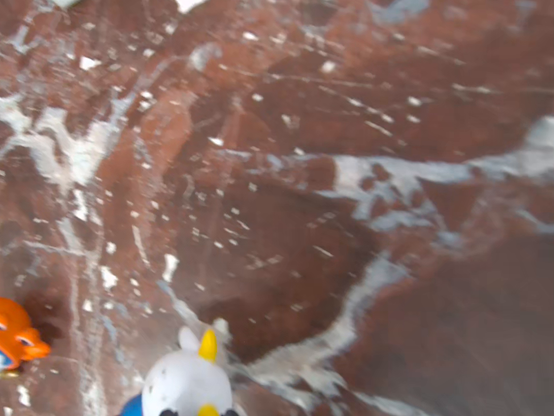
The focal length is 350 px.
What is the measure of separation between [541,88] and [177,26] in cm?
12.3

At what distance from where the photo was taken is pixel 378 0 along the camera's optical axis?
0.13 meters

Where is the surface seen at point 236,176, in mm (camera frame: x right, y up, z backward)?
(-16, 11, -133)

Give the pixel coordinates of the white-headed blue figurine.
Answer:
(182,385)

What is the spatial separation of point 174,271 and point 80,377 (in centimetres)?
6.1

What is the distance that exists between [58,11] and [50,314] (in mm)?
127

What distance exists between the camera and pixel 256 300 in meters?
0.13

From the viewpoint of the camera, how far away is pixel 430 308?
0.414 feet

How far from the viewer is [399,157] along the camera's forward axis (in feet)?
0.43

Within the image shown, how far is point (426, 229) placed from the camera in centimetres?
12.8

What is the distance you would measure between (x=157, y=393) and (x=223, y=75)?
108 millimetres

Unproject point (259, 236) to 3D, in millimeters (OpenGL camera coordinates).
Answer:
(-8, -10, -131)

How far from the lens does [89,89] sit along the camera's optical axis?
13.9cm

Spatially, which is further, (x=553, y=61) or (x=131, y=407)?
(x=553, y=61)

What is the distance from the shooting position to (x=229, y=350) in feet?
0.42

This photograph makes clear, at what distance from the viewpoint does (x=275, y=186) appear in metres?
0.13
